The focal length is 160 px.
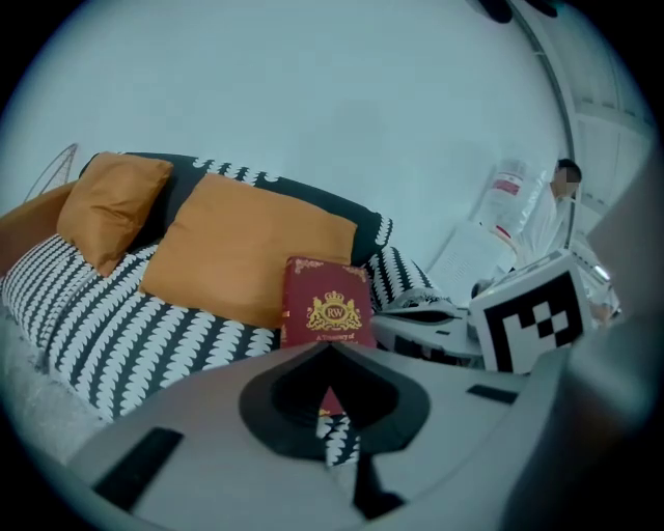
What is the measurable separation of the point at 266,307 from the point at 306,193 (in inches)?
15.07

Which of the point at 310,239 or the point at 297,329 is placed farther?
the point at 310,239

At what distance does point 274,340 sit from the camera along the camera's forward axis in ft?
0.948

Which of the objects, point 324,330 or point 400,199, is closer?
point 324,330

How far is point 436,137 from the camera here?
18.35 inches

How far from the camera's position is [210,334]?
0.784ft

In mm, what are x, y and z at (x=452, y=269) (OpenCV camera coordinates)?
(597, 16, 668)

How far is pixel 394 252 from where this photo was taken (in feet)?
1.863

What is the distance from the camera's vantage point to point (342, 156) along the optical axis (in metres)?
0.478

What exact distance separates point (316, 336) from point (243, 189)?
395 mm

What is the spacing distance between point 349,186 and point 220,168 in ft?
1.457

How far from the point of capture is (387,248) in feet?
1.947

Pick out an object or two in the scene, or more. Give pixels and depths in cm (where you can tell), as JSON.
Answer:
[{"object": "smaller orange cushion", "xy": [109, 201]}, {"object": "book", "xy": [330, 304], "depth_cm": 27.6}]

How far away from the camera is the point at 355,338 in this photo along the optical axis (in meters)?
0.269

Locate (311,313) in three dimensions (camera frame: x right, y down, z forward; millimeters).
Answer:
(-35, 81, 257)

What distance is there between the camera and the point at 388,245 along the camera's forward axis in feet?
2.049

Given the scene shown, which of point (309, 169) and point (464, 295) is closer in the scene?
point (309, 169)

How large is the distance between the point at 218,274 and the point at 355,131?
592 mm
